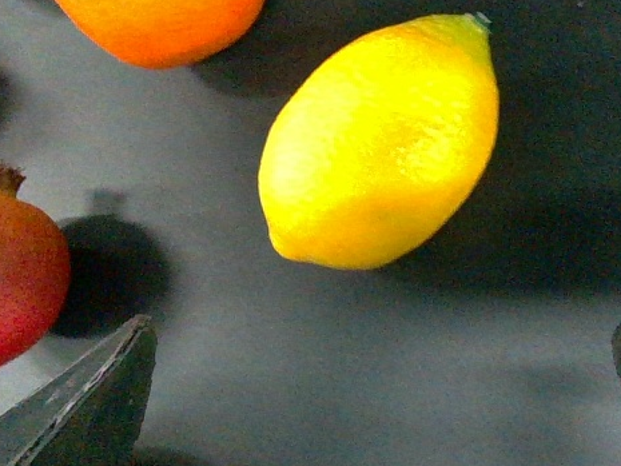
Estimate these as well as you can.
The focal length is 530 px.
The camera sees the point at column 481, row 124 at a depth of 14.5 cm.
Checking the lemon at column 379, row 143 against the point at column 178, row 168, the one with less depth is the lemon at column 379, row 143.
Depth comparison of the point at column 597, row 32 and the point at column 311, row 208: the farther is the point at column 597, row 32.
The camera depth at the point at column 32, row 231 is 21.6 cm.
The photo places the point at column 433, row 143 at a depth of 13.9 cm.
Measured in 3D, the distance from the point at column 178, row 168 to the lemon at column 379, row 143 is 12.2 cm.
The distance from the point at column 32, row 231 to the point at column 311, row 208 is 13.1 cm.
